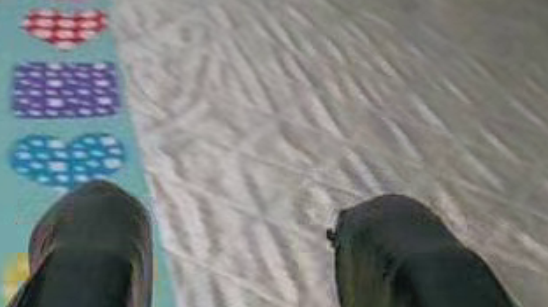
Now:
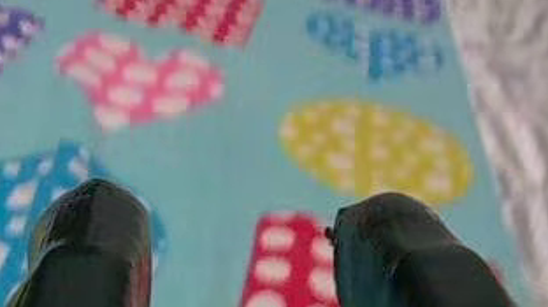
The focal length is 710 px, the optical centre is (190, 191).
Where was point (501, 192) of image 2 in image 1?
[176, 282]
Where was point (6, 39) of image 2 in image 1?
out of view
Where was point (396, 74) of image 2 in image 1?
hidden
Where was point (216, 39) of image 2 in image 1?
out of view
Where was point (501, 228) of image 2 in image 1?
out of view
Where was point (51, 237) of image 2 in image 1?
on the gripper
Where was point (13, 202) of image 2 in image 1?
out of view
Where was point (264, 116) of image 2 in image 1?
out of view
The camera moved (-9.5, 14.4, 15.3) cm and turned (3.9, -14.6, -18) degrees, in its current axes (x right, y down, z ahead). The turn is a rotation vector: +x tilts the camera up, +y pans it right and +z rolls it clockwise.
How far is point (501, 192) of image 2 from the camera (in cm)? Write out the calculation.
Same point in image 1: (176, 282)
Lens distortion: small
Without the rotation = (176, 282) rotated by (-3.9, 14.6, 18) degrees = (321, 354)
Disparity in x = 321 - 501 = -180 px
Pixels from centre = 321 - 190 = 131 px
Depth = (focal length · move right - pixels from centre · move ahead) / disparity = (710 · (-9.5) - 131 · 15.3) / (-180) = (-6745 - 2004.3) / (-180) = -8749.3 / (-180) = 48.6 cm
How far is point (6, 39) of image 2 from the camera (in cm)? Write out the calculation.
Same point in image 1: out of view, so can't triangulate
Depth ≈ 53.5 cm
